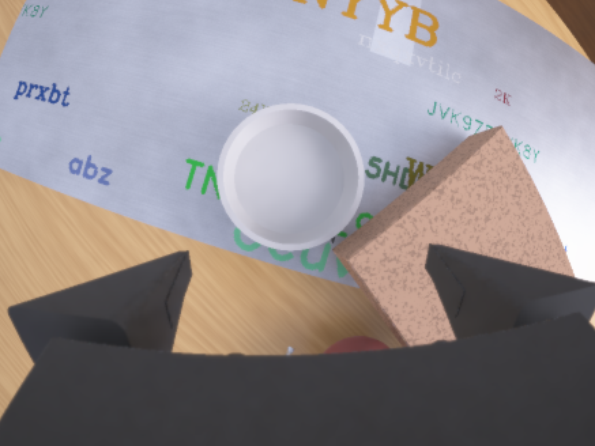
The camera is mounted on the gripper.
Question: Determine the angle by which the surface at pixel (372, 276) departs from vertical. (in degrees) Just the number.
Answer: 89

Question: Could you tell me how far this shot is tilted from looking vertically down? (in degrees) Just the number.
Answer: 6

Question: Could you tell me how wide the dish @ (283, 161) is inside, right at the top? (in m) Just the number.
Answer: 0.060

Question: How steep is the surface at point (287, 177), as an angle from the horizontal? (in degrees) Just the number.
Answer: 0

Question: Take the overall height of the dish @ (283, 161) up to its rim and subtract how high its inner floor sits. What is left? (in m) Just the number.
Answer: 0.014

